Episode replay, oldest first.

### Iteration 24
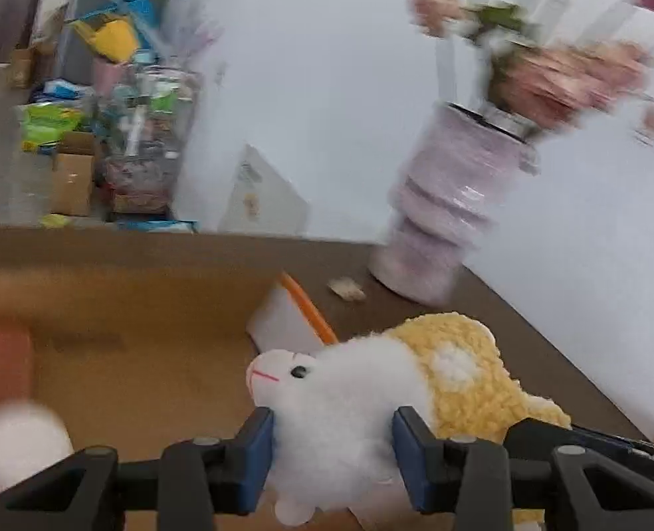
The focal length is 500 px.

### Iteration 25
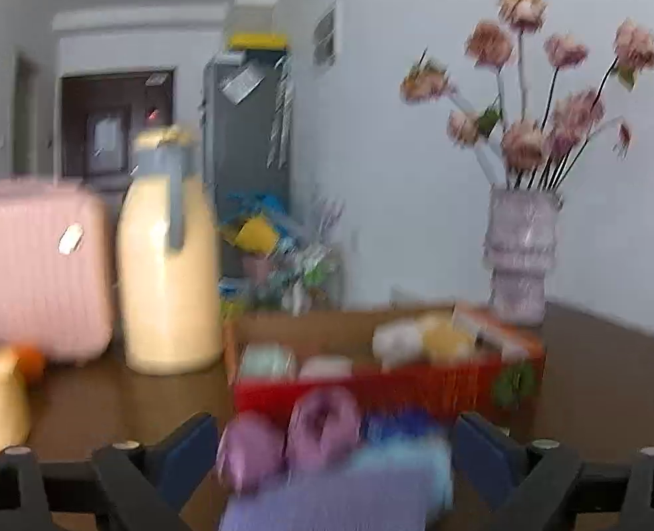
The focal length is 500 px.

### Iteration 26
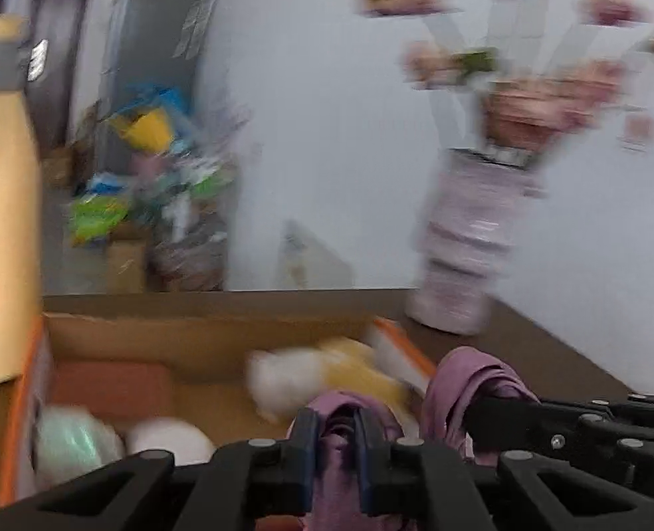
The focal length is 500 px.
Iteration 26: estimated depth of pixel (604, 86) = 48 cm.

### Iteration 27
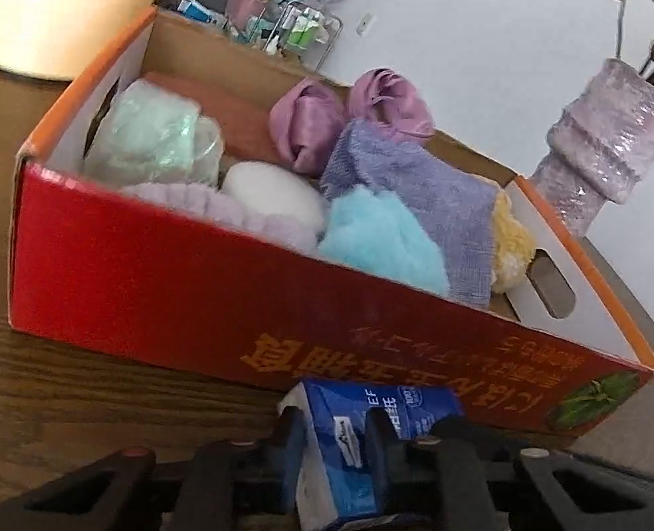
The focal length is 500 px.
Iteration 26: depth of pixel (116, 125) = 254 cm.
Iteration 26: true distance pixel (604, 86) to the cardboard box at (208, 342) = 51 cm.
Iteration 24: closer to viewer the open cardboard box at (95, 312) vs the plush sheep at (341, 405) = The plush sheep.
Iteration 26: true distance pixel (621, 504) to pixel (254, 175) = 194 cm.
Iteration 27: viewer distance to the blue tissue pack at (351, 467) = 15 cm.
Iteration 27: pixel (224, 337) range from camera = 17 cm.
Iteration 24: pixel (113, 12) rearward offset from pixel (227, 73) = 47 cm.
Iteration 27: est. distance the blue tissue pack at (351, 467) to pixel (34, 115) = 27 cm.
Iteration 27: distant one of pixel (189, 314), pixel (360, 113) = Pixel (360, 113).
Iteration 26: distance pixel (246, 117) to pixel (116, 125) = 99 cm.
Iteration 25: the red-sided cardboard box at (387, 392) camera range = 45 cm.
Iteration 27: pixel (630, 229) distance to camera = 69 cm.
